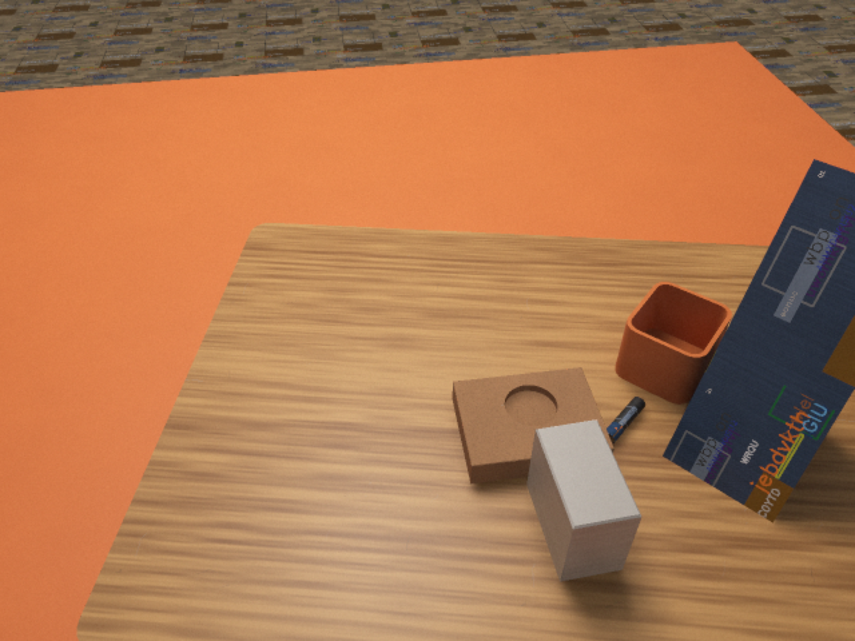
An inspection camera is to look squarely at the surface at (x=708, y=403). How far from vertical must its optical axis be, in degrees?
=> approximately 64 degrees
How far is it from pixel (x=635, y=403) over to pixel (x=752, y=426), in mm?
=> approximately 85 millimeters
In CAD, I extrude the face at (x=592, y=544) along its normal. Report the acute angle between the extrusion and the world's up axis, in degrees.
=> approximately 90 degrees
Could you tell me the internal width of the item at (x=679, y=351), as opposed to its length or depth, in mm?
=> approximately 55 millimeters
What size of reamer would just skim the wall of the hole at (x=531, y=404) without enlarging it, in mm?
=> approximately 38 millimeters
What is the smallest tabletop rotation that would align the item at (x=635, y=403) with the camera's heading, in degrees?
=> approximately 42 degrees
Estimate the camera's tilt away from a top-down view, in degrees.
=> approximately 46 degrees
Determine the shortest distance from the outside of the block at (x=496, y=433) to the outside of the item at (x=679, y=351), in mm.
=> approximately 34 millimeters
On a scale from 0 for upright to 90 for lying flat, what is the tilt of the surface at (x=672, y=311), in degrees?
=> approximately 0 degrees
